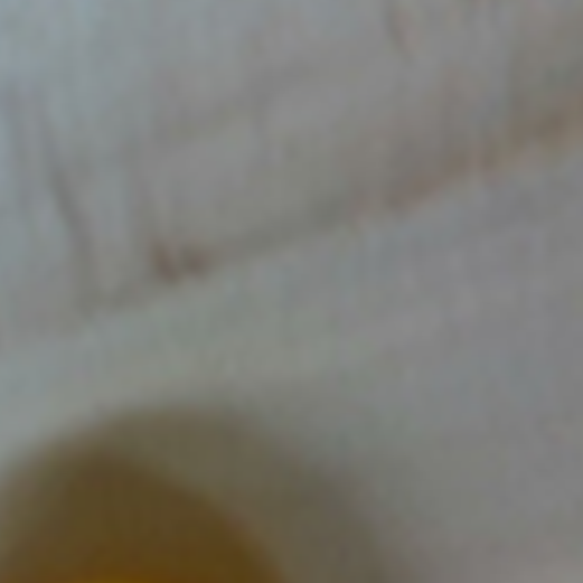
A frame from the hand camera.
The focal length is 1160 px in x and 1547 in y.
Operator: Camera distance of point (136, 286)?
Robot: 203 millimeters
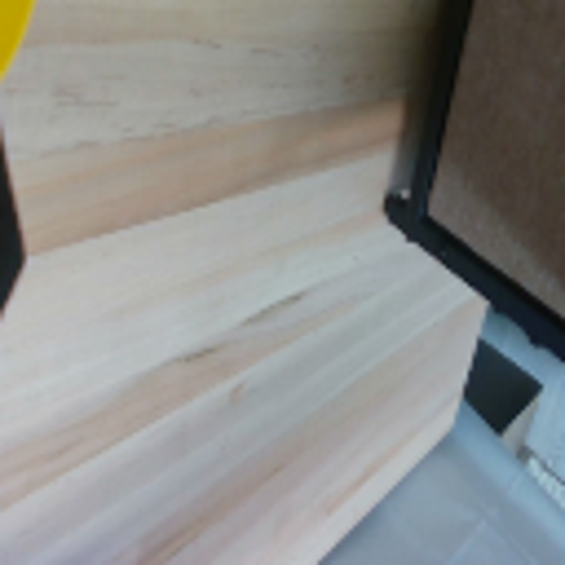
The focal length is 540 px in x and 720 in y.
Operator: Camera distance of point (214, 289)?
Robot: 354 millimeters
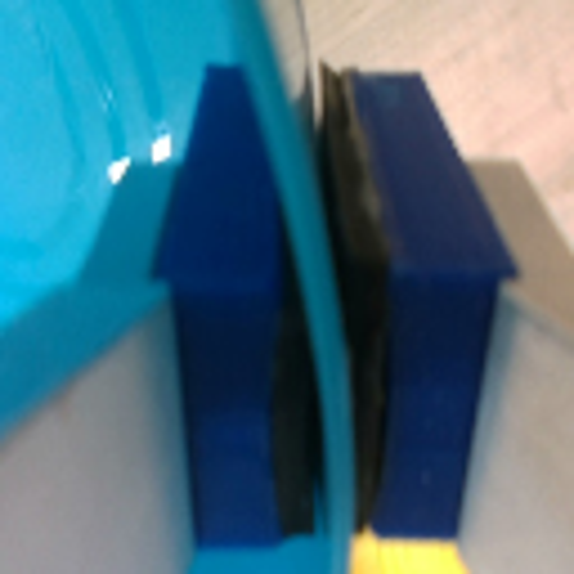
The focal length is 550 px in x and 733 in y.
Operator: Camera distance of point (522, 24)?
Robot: 176 millimeters
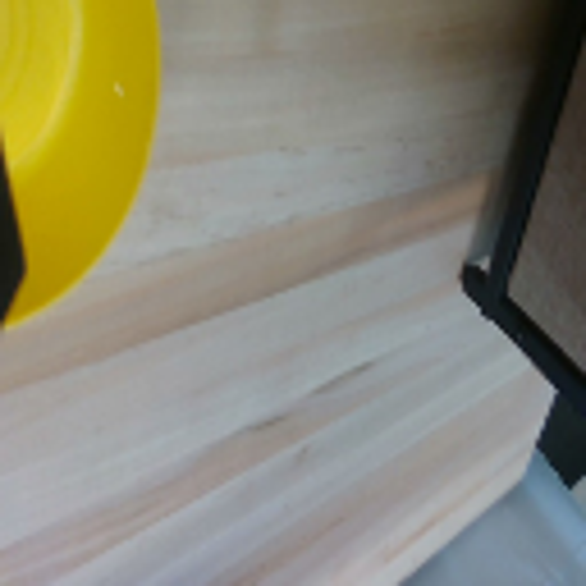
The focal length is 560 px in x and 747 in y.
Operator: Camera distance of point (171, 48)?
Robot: 239 millimeters
